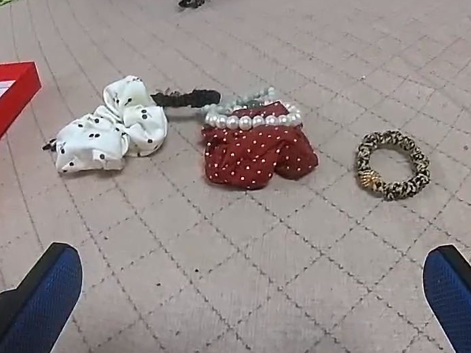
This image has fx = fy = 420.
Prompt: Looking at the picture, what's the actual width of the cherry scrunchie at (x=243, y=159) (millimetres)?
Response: Close to 40 millimetres.

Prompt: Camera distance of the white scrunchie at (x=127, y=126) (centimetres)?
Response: I'd estimate 30.2 centimetres.

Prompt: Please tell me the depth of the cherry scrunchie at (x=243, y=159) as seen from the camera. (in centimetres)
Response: 26.6 centimetres from the camera.

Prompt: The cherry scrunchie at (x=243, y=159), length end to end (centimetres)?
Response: around 7.4 centimetres

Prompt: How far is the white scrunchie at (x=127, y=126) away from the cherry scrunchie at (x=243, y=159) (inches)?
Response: About 3.9 inches apart.

